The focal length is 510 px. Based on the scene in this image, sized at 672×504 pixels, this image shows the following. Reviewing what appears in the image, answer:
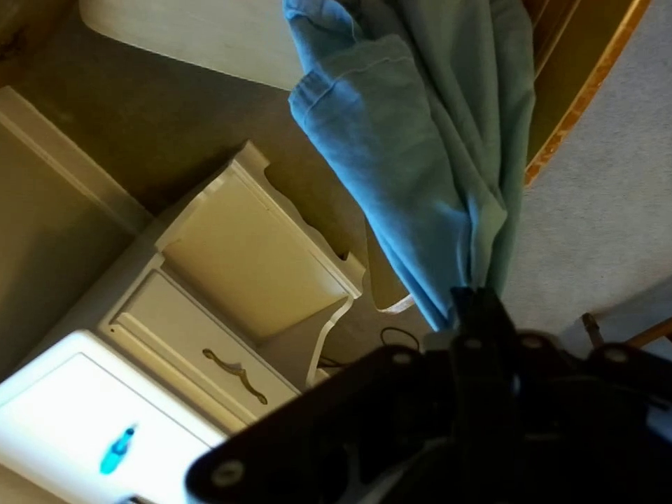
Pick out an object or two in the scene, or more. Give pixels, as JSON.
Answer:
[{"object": "cloth", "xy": [408, 133]}]

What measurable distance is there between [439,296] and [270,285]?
44.63 inches

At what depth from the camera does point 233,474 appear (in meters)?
0.086

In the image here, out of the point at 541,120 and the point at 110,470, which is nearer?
the point at 541,120

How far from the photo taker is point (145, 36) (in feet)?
2.304

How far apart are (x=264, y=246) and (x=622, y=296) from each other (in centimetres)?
90.2

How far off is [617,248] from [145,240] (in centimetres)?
106.8

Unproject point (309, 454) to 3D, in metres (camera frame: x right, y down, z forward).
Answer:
(-0.005, 0.036, 0.092)

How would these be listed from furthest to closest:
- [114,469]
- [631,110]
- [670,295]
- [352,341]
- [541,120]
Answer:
[352,341]
[670,295]
[631,110]
[114,469]
[541,120]

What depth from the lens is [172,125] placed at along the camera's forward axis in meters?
1.224

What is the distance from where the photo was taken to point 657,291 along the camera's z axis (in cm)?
121.7

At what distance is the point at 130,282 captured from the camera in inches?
32.11

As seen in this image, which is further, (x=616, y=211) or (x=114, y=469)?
(x=616, y=211)

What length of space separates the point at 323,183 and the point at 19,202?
2.073ft

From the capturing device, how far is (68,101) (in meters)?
1.231

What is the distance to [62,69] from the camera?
1191 millimetres

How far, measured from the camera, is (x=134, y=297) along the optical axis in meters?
0.791

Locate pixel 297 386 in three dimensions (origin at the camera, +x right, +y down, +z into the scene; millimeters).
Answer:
(-78, 281, 1083)
